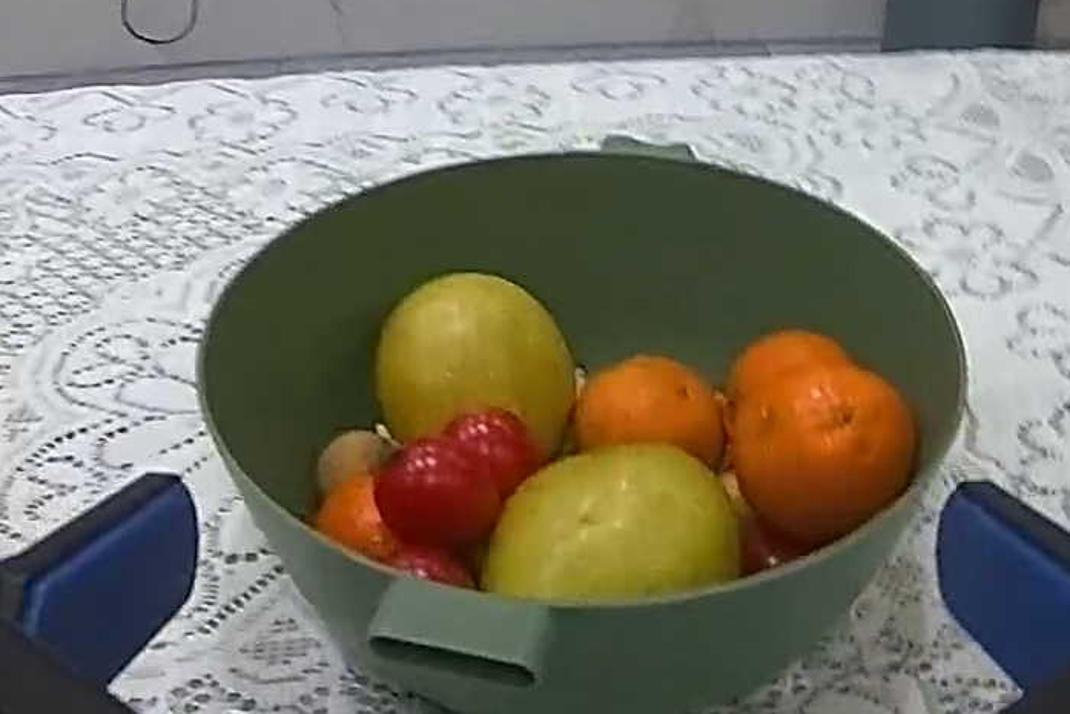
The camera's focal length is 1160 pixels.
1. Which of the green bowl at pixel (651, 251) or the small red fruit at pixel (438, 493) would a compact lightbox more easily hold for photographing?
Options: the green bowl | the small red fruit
the small red fruit
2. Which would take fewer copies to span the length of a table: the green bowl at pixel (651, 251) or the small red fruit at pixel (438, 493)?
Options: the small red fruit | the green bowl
the green bowl
